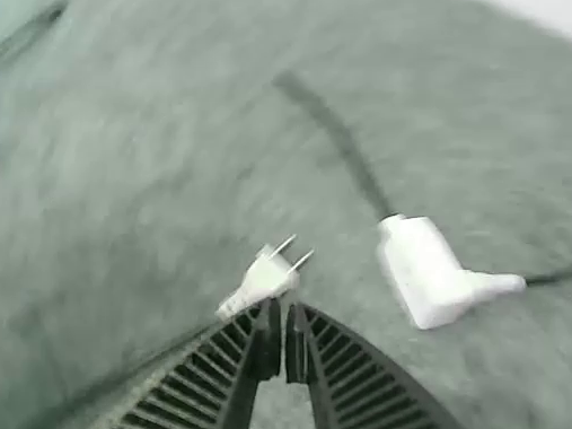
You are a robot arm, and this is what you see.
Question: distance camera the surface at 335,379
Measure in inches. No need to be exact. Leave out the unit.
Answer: 4

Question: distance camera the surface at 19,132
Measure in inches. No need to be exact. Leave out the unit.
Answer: 11

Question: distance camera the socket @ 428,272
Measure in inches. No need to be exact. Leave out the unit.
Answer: 9

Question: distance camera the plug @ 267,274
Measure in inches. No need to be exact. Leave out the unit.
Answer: 10

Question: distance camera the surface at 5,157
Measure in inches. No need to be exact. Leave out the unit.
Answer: 11

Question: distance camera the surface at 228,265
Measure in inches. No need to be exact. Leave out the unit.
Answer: 10

